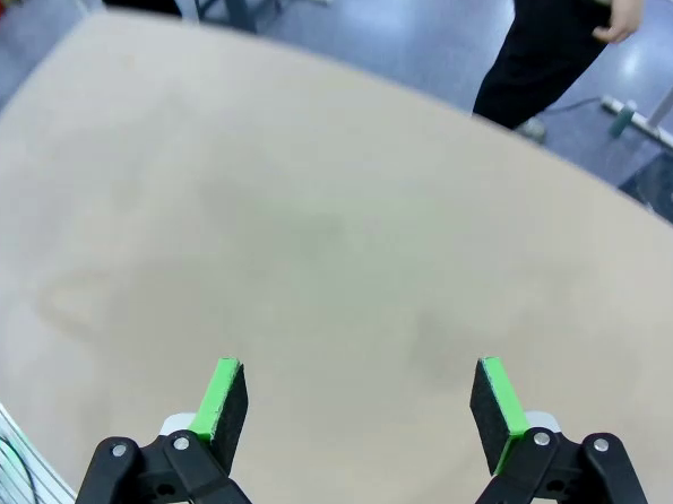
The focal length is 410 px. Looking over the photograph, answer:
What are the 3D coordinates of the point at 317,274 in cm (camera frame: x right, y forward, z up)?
(-1.8, 39.3, -2.1)

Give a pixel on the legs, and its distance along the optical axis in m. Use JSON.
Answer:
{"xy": [549, 48], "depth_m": 0.723}

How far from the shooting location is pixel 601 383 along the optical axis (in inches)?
12.79

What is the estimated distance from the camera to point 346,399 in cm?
34.9

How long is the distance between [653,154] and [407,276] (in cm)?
172.2

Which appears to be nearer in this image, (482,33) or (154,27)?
(154,27)

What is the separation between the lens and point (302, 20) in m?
1.765

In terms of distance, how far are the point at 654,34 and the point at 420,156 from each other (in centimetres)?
245.5

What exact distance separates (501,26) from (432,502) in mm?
2020

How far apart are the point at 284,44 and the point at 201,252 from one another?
162.0cm

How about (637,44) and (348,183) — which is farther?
(637,44)

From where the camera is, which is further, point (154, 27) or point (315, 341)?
point (154, 27)

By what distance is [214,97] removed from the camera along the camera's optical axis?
48.7cm

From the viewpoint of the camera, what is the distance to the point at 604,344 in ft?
1.109

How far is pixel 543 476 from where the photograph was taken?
0.258ft

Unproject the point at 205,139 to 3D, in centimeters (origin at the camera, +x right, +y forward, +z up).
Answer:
(-15.8, 46.3, 13.5)

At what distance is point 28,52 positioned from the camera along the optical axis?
7.435 ft

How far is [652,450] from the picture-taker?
0.952ft
